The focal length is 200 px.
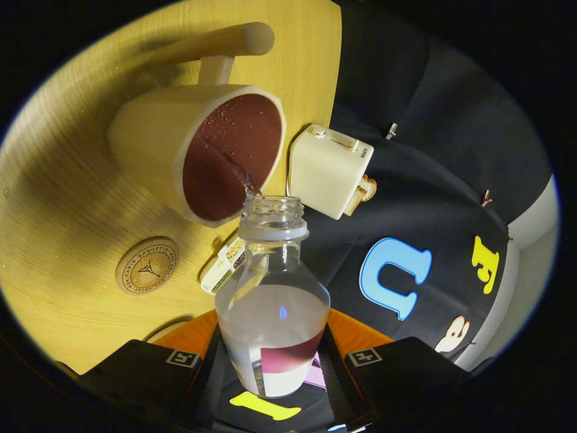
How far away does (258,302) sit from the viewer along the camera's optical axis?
0.260 feet

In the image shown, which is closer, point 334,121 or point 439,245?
point 439,245

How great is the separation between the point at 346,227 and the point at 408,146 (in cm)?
71.3

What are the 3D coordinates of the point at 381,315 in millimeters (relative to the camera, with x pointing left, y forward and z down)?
(-329, 541, 382)

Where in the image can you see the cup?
(198, 154)

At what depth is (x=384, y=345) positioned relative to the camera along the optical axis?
66mm

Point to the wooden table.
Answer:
[61,199]

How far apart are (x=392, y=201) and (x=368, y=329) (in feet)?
2.58

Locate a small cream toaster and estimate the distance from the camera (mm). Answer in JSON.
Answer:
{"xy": [329, 170], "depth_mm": 375}

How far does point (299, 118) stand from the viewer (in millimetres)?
385

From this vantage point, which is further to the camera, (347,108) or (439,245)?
(347,108)

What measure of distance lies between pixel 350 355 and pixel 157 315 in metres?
0.28

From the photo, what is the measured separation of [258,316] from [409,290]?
2.400 ft

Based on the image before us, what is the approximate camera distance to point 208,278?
29.7 cm

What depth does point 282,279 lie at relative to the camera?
0.09m

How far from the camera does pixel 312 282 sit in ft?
0.31

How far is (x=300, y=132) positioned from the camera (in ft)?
1.40

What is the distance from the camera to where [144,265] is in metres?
0.16

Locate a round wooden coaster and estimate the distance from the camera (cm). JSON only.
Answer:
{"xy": [146, 265], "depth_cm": 16.6}

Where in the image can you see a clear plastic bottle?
(271, 288)

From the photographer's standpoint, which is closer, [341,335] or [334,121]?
[341,335]

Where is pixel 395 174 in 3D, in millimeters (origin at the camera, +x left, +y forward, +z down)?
(-512, 826, -235)
